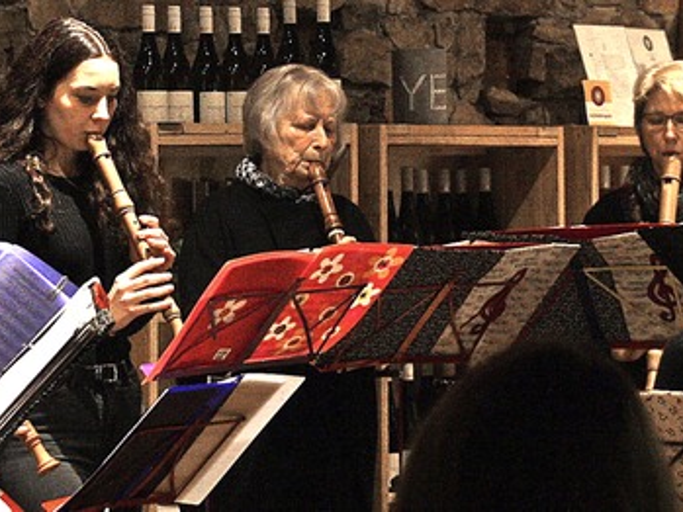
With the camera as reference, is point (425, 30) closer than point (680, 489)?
No

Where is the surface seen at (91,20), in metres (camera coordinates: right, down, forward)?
(-0.62, -0.59, 9.38)

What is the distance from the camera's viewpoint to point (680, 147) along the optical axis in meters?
8.63

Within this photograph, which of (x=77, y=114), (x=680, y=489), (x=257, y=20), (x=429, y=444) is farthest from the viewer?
(x=257, y=20)

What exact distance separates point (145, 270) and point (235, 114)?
2.59m

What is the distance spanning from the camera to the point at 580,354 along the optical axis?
291cm

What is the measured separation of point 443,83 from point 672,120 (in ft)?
3.97

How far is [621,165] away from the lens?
11011 mm

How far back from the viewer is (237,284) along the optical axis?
5.72m

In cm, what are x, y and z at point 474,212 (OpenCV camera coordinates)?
(37, -12, 1037)

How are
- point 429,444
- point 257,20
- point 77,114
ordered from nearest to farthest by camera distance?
point 429,444
point 77,114
point 257,20

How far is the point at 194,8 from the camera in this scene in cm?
967

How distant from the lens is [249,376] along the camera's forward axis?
5.63m

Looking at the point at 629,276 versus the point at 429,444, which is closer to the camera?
the point at 429,444

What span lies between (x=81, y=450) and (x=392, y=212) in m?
3.61

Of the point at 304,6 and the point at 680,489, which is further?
the point at 304,6

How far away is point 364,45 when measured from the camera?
10.2 m

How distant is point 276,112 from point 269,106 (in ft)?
0.07

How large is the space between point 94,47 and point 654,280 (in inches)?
50.1

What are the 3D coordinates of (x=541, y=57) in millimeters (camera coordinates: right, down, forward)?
(573, -570, 10848)

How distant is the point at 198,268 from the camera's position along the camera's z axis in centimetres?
746

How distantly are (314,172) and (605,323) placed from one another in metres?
1.26

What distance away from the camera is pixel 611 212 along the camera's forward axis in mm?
8785
